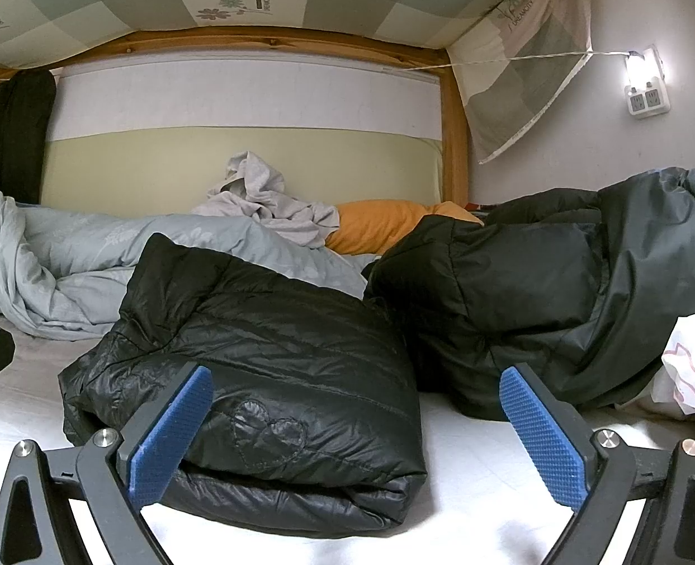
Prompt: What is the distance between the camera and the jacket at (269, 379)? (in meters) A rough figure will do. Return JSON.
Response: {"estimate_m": 0.21}

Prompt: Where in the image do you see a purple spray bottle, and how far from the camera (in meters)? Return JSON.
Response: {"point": null, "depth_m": null}

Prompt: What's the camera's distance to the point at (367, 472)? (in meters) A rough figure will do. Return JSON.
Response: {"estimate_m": 0.16}

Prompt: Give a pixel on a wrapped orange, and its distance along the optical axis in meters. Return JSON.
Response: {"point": null, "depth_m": null}

